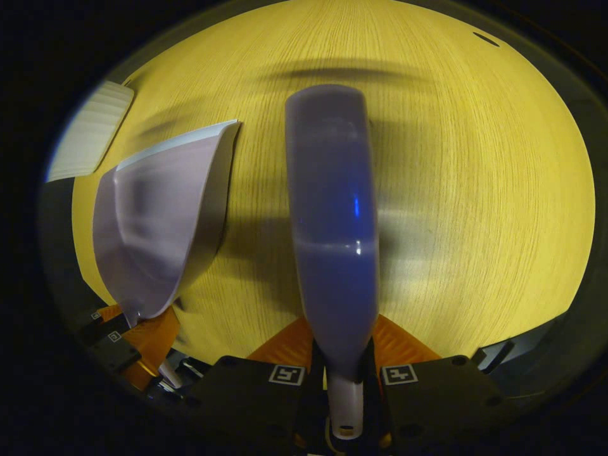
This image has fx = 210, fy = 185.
What's the difference between how far the point at [264, 253] is and how far the point at [298, 149] is from the camera? Use centimeters. A rough figure will do. -> Around 8 centimetres
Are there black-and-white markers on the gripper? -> Yes, there are black-and-white square markers on the gripper.
What distance is the point at [330, 215] from the camera at? Use centimeters. A rough figure will do. -> Around 8 centimetres
Along the viewing direction, how far away is the point at [339, 109]? Use centimeters. A rough figure will do. -> Around 7 centimetres
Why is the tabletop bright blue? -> The tabletop isn't blue; it's a yellowish wood-grain colour.
How far does the camera sit from the point at [470, 190]? Use centimeters. A rough figure will do. -> Around 11 centimetres
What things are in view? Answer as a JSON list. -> ["dustpan", "long purple object with a handle", "wood-grain tabletop", "white object at the table's edge", "black and orange grippers"]
